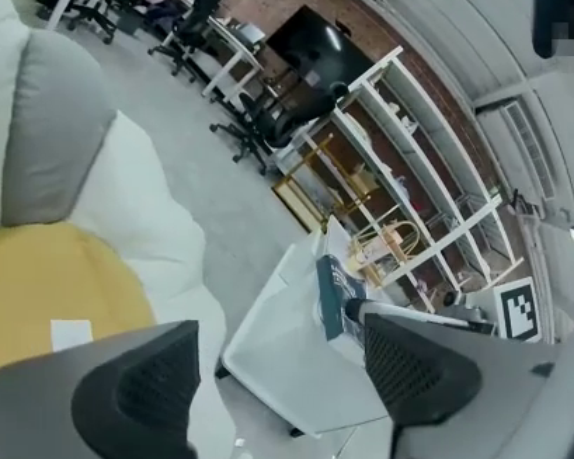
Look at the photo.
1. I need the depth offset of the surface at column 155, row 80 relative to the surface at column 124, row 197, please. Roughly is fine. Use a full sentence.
The camera's distance to the surface at column 155, row 80 is greater than its distance to the surface at column 124, row 197 by 103 cm.
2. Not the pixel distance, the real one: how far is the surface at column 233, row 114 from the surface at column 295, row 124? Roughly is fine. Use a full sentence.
Going straight from the surface at column 233, row 114 to the surface at column 295, row 124 covers 141 cm.
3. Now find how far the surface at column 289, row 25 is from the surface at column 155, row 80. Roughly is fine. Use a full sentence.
Measured point to point, the surface at column 155, row 80 and the surface at column 289, row 25 are 173 cm apart.
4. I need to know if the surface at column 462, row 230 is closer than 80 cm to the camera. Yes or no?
No.
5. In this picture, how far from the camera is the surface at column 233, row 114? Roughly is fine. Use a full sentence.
Along the camera's viewing axis, the surface at column 233, row 114 is 262 cm out.
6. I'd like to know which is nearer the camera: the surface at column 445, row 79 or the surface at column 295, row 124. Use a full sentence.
Of the two, the surface at column 445, row 79 and the surface at column 295, row 124, the one nearest the camera is the surface at column 295, row 124.
